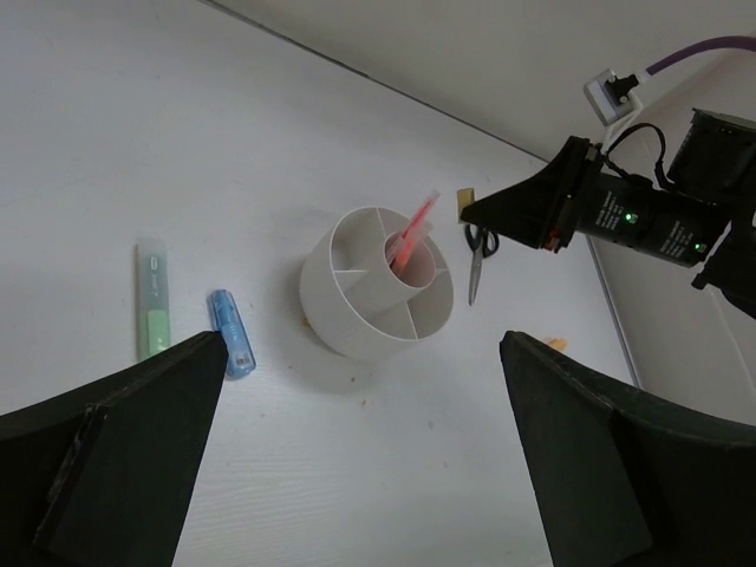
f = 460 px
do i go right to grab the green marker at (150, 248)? No
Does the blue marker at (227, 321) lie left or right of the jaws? Left
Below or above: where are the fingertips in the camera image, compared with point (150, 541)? Above
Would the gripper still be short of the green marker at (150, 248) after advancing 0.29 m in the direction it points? No
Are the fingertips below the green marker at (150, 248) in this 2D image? Yes
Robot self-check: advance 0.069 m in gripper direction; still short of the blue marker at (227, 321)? Yes
